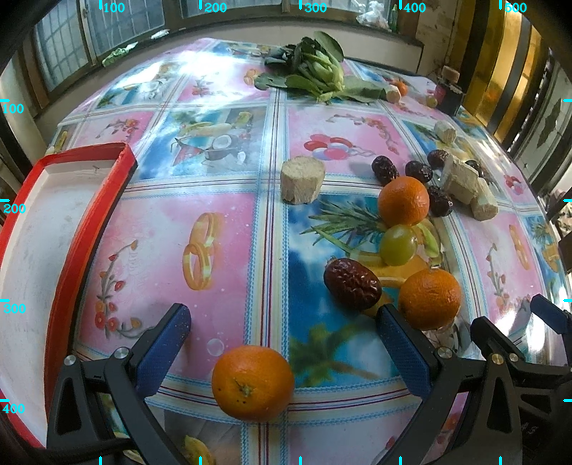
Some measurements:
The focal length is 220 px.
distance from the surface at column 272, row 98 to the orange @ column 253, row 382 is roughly two hundred seventy millimetres
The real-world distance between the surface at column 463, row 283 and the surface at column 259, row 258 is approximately one hundred thirty-four millimetres.
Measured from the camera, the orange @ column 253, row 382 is sixty-four millimetres away.
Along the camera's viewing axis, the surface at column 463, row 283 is one hundred nine millimetres out.
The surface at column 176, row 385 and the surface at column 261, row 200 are one hundred nineteen millimetres apart.
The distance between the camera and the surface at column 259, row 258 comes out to one hundred nineteen millimetres.
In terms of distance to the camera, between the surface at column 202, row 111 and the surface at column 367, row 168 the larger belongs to the surface at column 202, row 111.
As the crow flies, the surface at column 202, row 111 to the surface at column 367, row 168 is one hundred eighty-nine millimetres.
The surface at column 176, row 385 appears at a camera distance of eighty-three millimetres.
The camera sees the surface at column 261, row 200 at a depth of one hundred thirty-nine millimetres.
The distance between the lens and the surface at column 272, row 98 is two hundred twenty-two millimetres.
